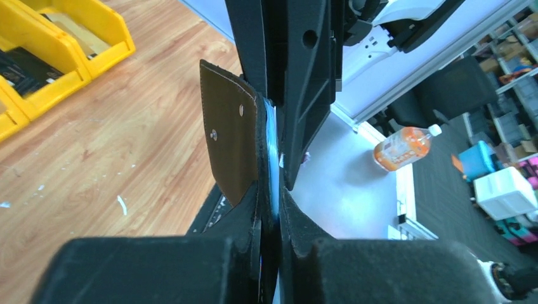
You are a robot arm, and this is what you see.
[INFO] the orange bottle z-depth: 82.2 centimetres
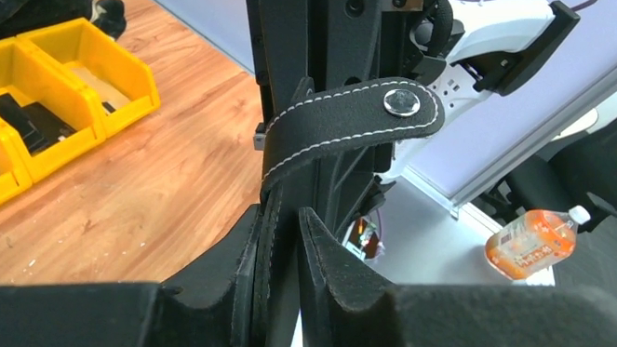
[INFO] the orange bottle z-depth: 78.5 centimetres
